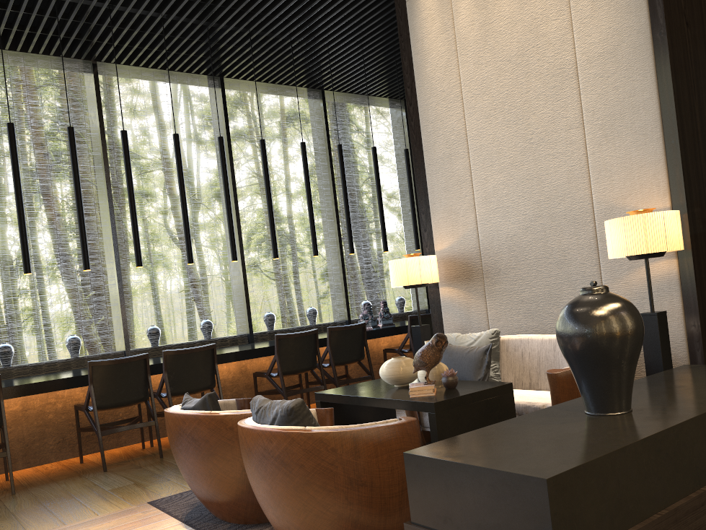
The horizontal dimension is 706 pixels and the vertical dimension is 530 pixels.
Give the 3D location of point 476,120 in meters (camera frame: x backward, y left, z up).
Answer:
(-4.74, -0.90, 1.05)

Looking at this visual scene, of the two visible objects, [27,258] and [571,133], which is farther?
[27,258]

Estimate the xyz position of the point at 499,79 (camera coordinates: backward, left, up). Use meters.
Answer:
(-4.55, -1.03, 1.29)

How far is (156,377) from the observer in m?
5.80

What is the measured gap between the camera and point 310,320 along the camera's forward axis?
836 cm

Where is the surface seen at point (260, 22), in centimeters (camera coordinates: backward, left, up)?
(-656, 93, 243)

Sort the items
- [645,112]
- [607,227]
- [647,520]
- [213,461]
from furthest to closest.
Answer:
[645,112]
[607,227]
[213,461]
[647,520]

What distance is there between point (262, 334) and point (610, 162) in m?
5.04

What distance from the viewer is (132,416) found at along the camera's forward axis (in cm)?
563

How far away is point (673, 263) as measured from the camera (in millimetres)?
3629

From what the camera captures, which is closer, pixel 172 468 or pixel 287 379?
pixel 172 468

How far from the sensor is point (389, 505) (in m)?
2.36

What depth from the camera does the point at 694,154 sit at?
144 inches

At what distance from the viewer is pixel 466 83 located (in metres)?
4.79

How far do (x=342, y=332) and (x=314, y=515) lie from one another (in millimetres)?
3796

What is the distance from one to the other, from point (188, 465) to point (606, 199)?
2.87m

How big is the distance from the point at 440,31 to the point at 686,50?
1856mm

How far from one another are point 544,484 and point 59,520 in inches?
119

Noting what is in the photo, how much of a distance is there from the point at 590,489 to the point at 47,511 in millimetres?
3315

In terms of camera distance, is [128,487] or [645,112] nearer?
[645,112]

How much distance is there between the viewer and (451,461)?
1.93m

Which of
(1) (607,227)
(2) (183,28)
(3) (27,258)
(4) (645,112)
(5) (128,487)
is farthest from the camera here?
(2) (183,28)

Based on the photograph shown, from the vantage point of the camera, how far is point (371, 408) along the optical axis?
401 cm
